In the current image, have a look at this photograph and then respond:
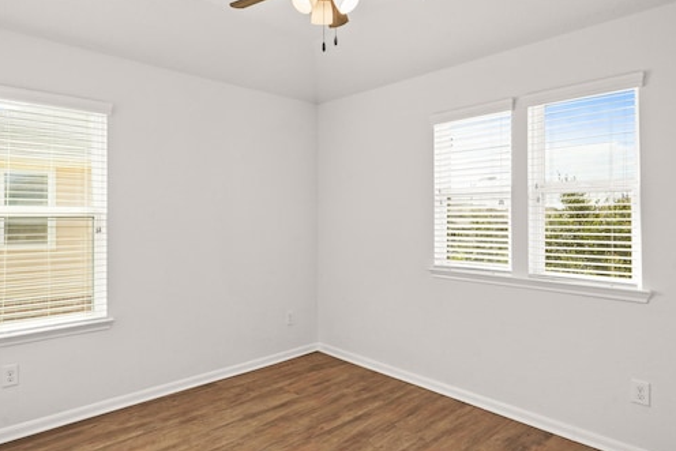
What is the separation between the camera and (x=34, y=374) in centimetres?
278

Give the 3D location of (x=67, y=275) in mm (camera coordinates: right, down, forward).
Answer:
(-1894, 352, 2993)

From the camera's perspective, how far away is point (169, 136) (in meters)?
3.45

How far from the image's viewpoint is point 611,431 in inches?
112

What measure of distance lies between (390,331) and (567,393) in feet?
4.77

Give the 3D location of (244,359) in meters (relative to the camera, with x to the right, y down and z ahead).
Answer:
(-0.86, 1.21, 4.01)

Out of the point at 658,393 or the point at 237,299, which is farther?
the point at 237,299

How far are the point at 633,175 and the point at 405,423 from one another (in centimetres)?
214

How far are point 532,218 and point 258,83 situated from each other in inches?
100.0

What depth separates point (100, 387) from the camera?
3.09m

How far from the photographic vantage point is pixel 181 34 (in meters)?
3.15

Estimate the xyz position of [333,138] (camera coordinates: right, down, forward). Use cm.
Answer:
(-6, -89, 450)

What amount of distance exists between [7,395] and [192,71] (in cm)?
263

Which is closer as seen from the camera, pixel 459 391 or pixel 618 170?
pixel 618 170

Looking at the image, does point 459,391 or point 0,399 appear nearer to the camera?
point 0,399

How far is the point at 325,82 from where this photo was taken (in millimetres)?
4225

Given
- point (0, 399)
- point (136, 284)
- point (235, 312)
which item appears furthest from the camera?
point (235, 312)

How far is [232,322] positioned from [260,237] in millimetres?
809

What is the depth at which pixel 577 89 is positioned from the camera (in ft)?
9.57

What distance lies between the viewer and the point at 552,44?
3.03m

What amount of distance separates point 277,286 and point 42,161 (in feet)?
7.37

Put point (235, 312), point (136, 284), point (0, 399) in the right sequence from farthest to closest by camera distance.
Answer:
point (235, 312) > point (136, 284) > point (0, 399)

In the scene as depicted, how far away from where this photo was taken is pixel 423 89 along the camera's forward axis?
375 cm
